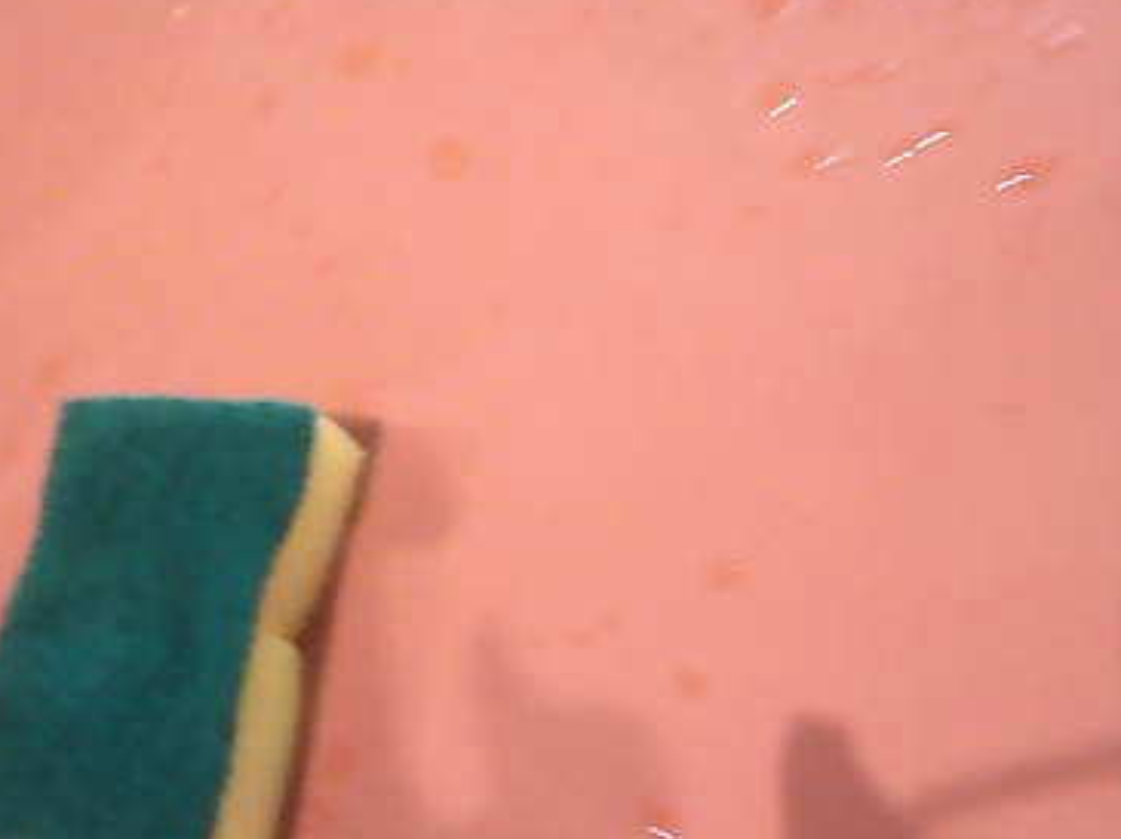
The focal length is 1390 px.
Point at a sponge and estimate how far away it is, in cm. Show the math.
Location: (139, 646)
Edge pixels: (10, 603), (306, 670)
Apparent size = √((306 − 10)² + (670 − 603)²) = 303 px
True size ≈ 6.9 cm
Distance from the camera = focal length × true size ÷ apparent size = 1390 × 6.9 ÷ 303 = 31.7 cm
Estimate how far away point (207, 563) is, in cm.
30.2
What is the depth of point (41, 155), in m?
0.427
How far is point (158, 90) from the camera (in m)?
0.422
